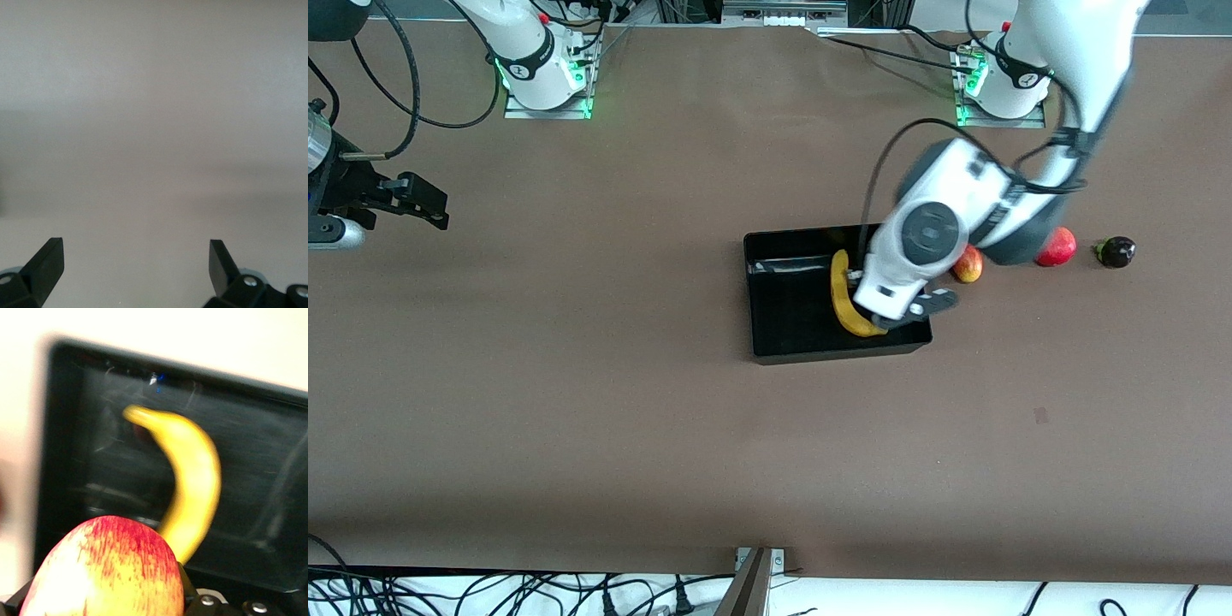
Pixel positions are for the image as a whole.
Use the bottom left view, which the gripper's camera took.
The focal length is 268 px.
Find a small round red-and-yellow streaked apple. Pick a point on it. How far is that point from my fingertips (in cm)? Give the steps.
Where the fingertips would meet: at (113, 572), depth: about 16.4 cm
Small round red-and-yellow streaked apple: at (104, 583), depth: about 9.1 cm
Ahead = object depth - fingertip depth = 9.1 - 16.4 = -7.3 cm
Right of the fingertips: about 0.1 cm
Down from the fingertips: about -2.4 cm
Distance = sqrt(ahead^2 + right^2 + down^2) = sqrt((-7.3)^2 + 0.1^2 + (-2.4)^2) = 7.7 cm
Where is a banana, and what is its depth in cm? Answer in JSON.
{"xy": [193, 479], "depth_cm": 25.9}
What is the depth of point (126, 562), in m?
0.098
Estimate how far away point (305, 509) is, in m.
0.294
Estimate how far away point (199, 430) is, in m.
0.275
